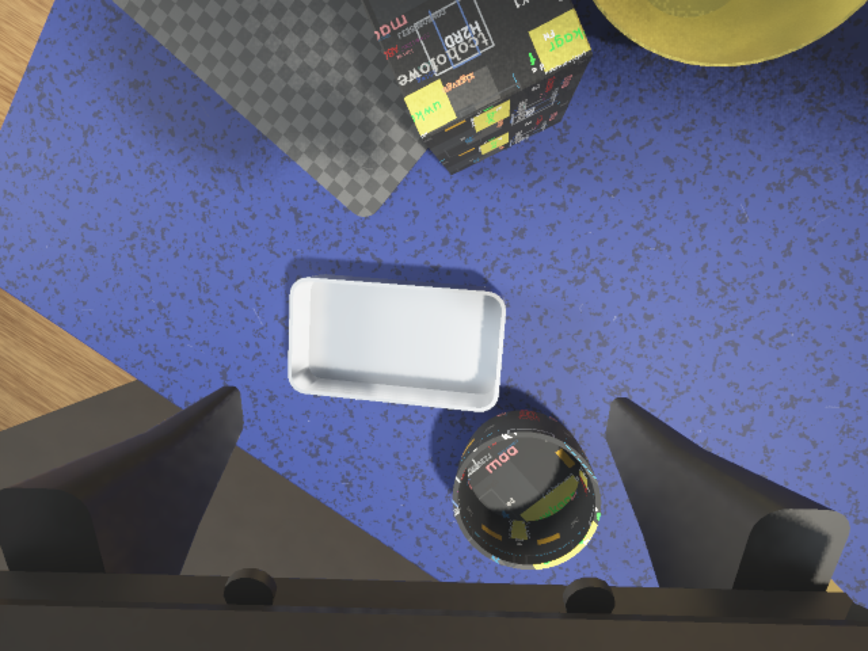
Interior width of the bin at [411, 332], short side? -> 6.3 cm
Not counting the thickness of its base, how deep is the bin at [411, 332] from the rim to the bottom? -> 2.8 cm
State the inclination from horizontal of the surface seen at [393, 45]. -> 0°
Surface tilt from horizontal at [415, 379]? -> 0°
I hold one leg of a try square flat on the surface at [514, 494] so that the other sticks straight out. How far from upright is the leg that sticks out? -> 0°
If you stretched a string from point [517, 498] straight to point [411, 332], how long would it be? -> 12.1 cm
